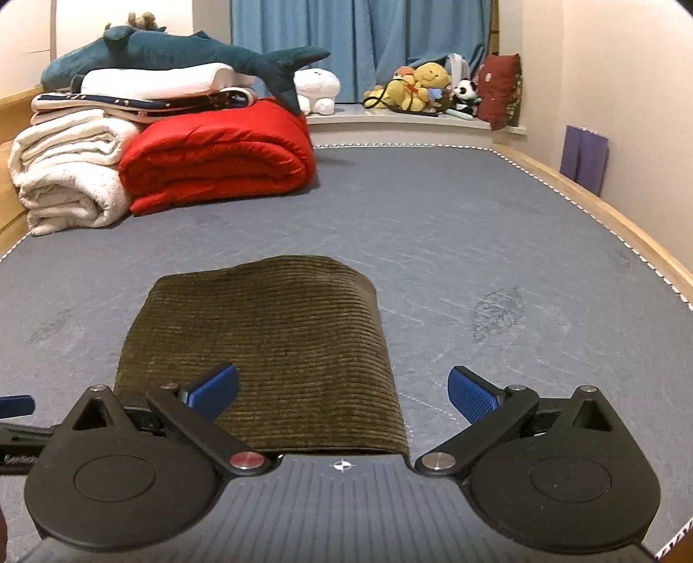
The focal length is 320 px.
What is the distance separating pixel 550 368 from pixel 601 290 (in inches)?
11.08

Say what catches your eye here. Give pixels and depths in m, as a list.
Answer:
- pants (268, 346): 0.342 m
- plush shark (173, 54): 0.733 m
- mattress (477, 243): 0.628 m

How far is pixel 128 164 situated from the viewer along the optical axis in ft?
2.386

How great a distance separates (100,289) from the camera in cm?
54.8

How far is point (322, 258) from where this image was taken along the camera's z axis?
0.426 m

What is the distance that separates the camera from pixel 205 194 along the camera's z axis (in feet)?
2.772

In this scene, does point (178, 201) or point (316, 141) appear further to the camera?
point (316, 141)

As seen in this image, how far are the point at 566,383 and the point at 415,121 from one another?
1.251 metres

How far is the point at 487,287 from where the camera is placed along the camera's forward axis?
1.678ft

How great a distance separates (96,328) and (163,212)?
511 mm

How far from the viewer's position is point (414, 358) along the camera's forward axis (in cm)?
40.3

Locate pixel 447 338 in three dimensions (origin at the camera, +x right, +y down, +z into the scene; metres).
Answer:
(0.143, 0.063, 0.426)

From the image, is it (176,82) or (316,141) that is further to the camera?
(316,141)

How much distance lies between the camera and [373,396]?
0.293 metres

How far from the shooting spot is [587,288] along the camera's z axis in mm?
497

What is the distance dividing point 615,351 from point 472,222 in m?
0.442

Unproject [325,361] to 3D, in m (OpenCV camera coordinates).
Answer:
(-0.019, 0.069, 0.323)

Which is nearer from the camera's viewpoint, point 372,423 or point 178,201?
point 372,423
